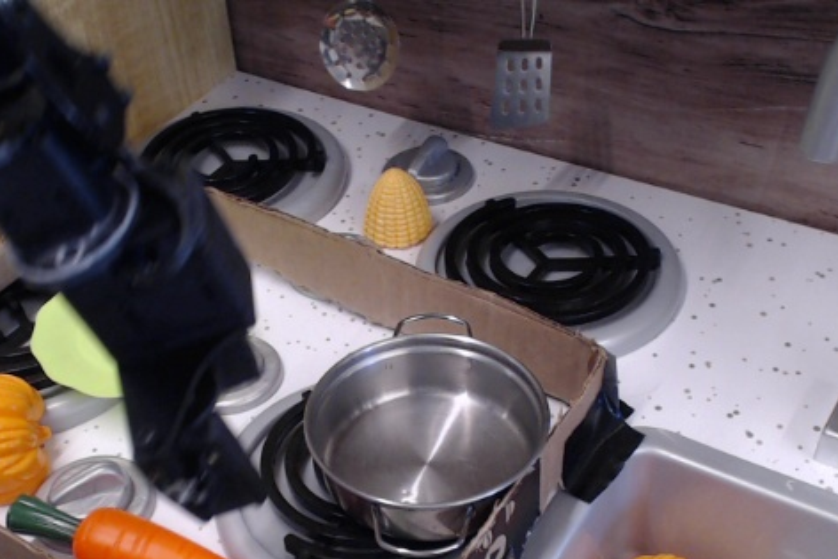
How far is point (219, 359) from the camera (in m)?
0.394
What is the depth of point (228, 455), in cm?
33.2
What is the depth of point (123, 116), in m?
0.301
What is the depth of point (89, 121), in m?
0.276
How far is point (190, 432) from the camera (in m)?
0.326
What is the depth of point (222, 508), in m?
0.368
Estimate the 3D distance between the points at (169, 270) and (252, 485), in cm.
8.1
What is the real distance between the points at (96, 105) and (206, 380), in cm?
13.6
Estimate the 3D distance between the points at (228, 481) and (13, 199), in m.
0.117
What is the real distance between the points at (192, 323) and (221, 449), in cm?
3.9
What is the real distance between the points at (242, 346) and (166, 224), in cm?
10.1
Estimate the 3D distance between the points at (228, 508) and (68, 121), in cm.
14.7
